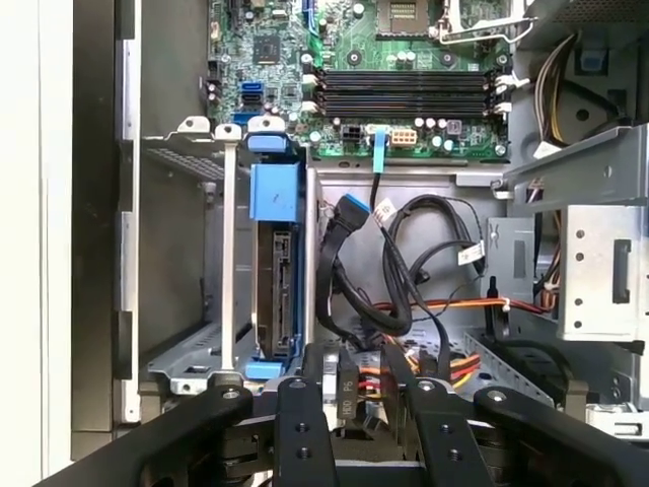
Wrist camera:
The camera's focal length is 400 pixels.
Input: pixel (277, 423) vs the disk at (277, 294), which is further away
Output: the disk at (277, 294)
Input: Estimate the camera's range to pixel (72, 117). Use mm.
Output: 172 millimeters
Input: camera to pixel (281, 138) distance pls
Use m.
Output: 0.182 meters
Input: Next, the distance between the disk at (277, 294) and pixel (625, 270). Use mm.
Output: 159 millimeters
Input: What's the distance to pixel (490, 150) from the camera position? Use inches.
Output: 12.7 inches
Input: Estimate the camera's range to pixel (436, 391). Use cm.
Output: 11.6 centimeters
